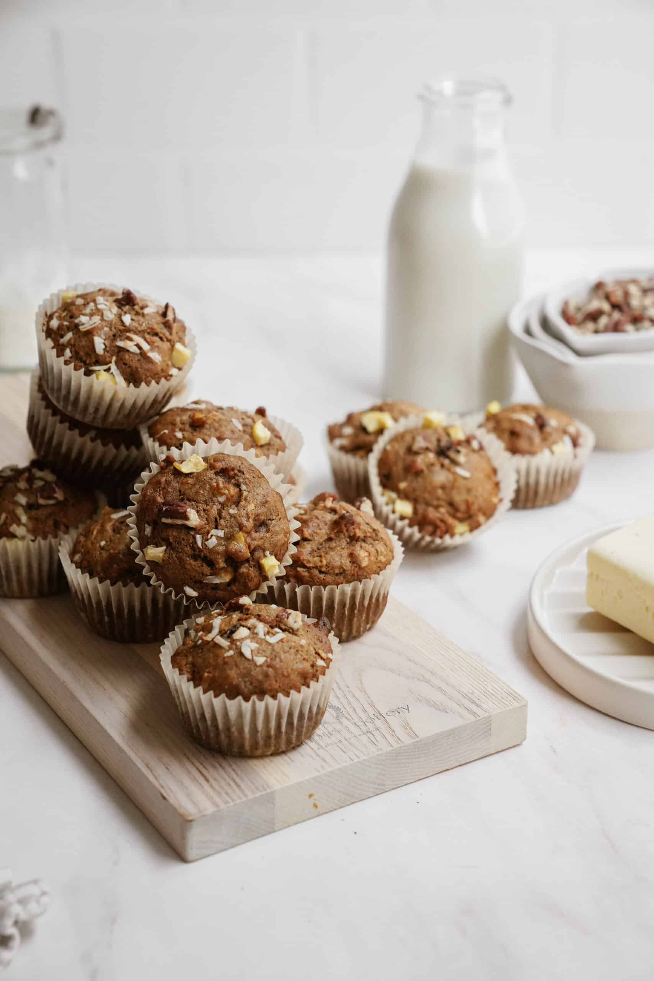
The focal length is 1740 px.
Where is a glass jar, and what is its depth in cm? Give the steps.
Pixel: (454, 255)
Edges: (442, 408), (466, 81)
Size in the image = sqrt((466 - 442)^2 + (408 - 81)^2) = 328 px
Actual size: about 19.4 cm
Distance from the camera = focal length * actual size / size in the image = 1740 * 19.4 / 328 = 102.9 cm
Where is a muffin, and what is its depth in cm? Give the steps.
Pixel: (251, 677)
Edges: (167, 677), (333, 677)
Size in the image = 333 - 167 = 166 px
Actual size: about 6.9 cm
Distance from the camera = focal length * actual size / size in the image = 1740 * 6.9 / 166 = 72.3 cm
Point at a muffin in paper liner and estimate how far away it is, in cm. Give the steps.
Pixel: (249, 715)
Edges: (172, 696), (322, 719)
Size in the image = sqrt((322 - 172)^2 + (719 - 696)^2) = 152 px
Actual size: about 6.2 cm
Distance from the camera = focal length * actual size / size in the image = 1740 * 6.2 / 152 = 71.0 cm
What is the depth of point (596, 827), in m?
0.718
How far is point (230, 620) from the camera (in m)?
0.728
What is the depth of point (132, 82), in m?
1.342
